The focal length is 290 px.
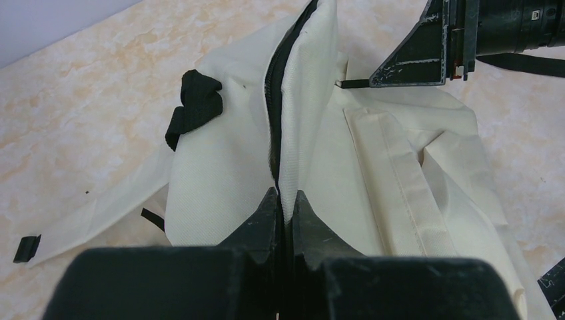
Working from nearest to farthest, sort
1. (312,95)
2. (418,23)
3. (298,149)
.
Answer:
1. (298,149)
2. (312,95)
3. (418,23)

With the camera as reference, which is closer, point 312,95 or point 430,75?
point 312,95

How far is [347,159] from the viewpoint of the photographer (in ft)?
1.052

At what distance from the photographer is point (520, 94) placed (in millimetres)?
442

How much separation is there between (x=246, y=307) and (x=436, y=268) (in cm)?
2.5

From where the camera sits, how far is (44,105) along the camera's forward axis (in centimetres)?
44.6

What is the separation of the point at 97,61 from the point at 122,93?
0.082 metres

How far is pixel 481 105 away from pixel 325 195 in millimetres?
317

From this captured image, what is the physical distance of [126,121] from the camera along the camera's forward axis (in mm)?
436

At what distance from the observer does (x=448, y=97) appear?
403mm

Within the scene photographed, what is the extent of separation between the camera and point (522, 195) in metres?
0.393

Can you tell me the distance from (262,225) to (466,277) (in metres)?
0.070

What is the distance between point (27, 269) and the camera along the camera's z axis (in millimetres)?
371

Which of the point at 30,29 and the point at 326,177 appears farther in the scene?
the point at 30,29

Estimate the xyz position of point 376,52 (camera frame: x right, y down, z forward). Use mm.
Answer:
(146, -176, 469)

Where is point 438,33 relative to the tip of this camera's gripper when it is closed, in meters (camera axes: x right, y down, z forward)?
(0.141, -0.138, 0.117)

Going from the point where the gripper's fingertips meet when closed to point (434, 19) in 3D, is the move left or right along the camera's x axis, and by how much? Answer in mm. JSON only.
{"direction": "right", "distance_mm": 137}

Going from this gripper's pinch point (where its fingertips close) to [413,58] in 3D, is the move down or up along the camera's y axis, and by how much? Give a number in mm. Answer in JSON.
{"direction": "up", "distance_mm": 121}

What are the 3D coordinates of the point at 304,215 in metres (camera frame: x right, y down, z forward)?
(0.006, 0.020, 0.105)

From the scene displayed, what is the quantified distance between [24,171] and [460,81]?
0.670 metres

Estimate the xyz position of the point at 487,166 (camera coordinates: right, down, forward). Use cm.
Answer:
(26.3, 0.8, 37.5)

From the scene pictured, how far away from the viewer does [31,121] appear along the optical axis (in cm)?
43.8

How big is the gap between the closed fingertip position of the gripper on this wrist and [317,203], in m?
0.146

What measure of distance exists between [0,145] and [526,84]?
2.656 ft

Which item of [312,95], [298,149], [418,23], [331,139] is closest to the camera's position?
[298,149]

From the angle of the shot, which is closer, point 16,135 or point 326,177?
point 326,177

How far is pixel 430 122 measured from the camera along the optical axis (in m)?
0.390
